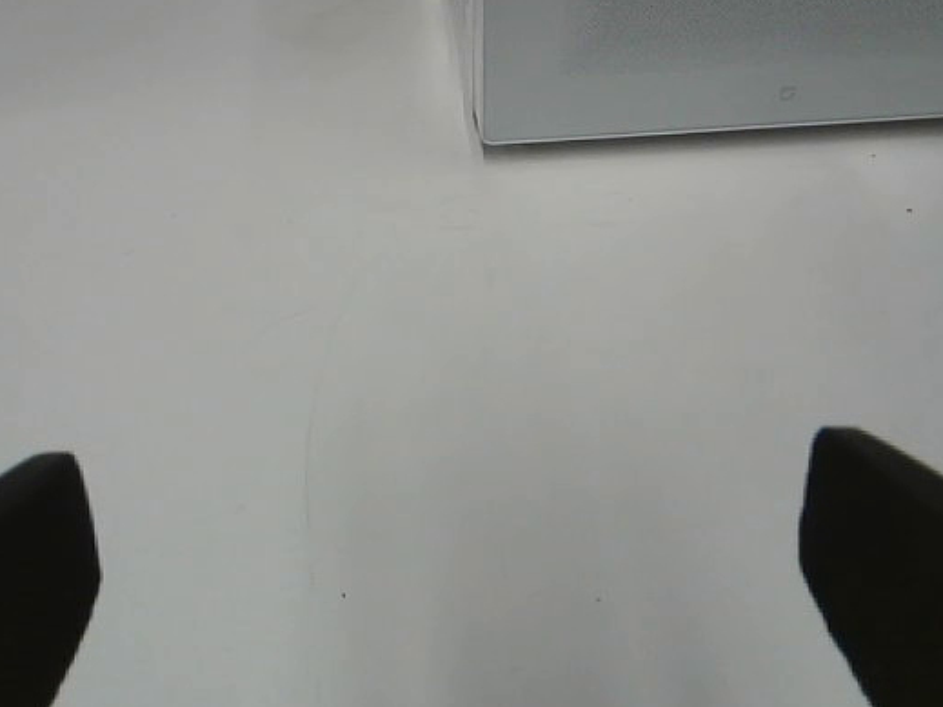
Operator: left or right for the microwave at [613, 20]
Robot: right
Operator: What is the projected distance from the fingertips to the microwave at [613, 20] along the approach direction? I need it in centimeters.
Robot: 38
